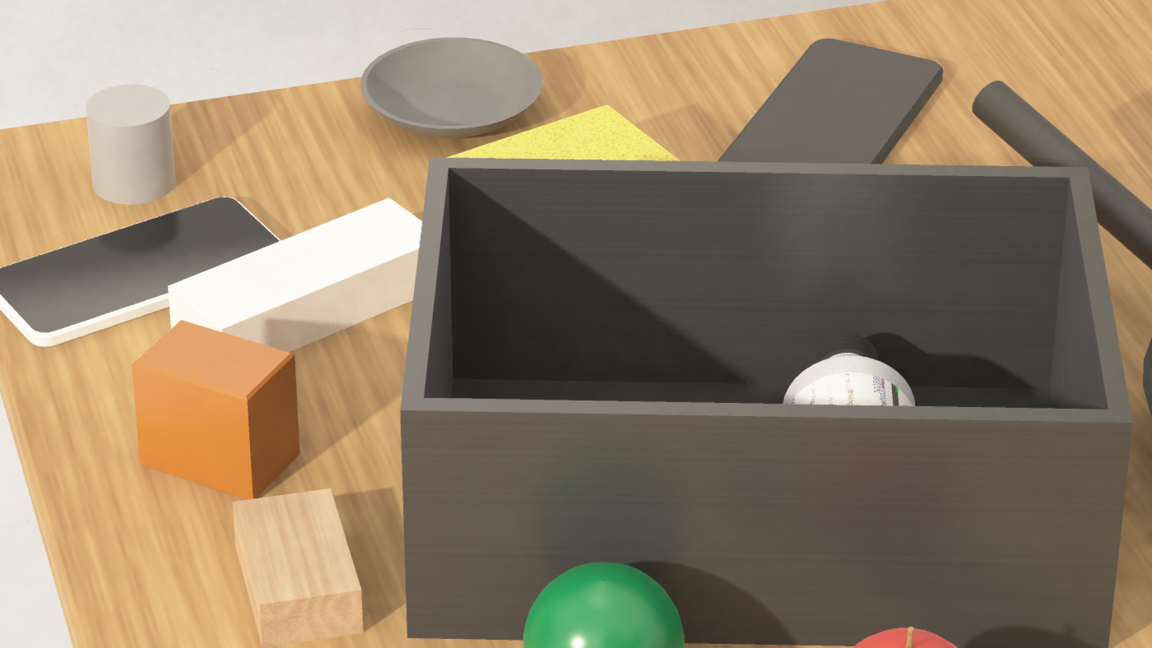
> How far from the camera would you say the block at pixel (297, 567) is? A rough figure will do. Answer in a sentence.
The block at pixel (297, 567) is at a depth of 1.5 m.
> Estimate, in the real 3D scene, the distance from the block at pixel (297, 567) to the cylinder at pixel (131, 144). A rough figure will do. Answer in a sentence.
The segment joining the block at pixel (297, 567) and the cylinder at pixel (131, 144) has a length of 0.3 m.
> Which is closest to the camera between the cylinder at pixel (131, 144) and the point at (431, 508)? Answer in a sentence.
Of the cylinder at pixel (131, 144) and the point at (431, 508), nearest the camera position is the point at (431, 508).
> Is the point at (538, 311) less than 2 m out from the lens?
Yes
